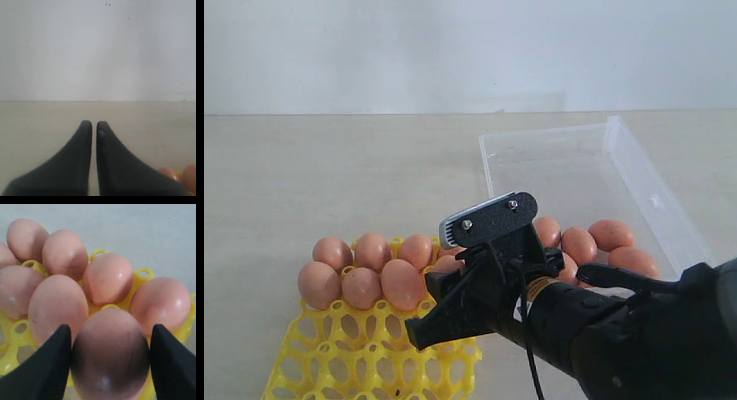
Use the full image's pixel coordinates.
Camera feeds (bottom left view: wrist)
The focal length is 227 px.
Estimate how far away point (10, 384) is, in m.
0.068
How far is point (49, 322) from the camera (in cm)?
15.2
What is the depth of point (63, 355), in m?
0.100
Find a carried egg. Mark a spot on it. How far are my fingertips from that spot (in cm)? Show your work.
Where the fingertips would meet: at (111, 341), depth: about 12.0 cm
Carried egg: at (110, 364), depth: about 9.6 cm
Ahead = object depth - fingertip depth = 9.6 - 12.0 = -2.4 cm
Right of the fingertips: about -0.1 cm
Down from the fingertips: about 0.3 cm
Straight-line distance = sqrt(ahead^2 + right^2 + down^2) = sqrt((-2.4)^2 + (-0.1)^2 + 0.3^2) = 2.4 cm
